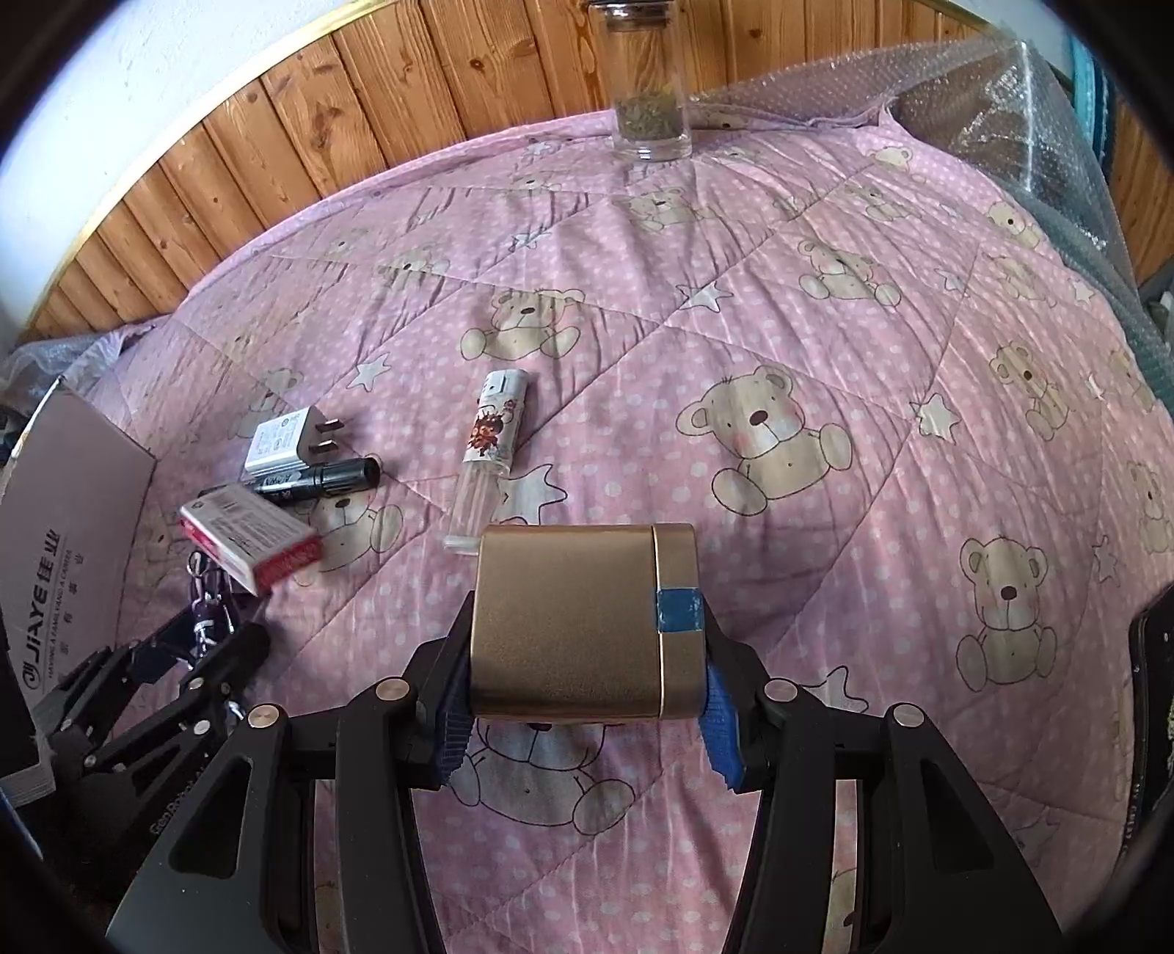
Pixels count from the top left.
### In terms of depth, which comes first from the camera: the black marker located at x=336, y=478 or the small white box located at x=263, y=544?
The small white box is in front.

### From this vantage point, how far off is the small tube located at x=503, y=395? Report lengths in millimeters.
181 mm from the camera.

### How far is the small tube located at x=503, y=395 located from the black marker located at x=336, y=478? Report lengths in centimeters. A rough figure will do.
Around 8 cm.

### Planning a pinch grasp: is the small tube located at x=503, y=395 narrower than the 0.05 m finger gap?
yep

